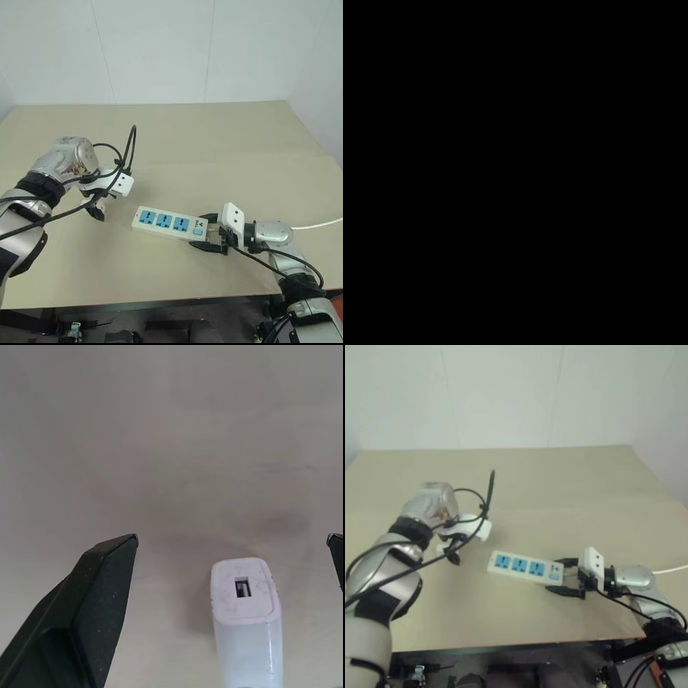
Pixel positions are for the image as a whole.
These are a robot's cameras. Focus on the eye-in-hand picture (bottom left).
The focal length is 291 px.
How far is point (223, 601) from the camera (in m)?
0.094
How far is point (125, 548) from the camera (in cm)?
8.8
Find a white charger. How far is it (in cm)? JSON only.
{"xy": [245, 620], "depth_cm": 9.0}
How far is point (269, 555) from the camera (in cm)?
11.1
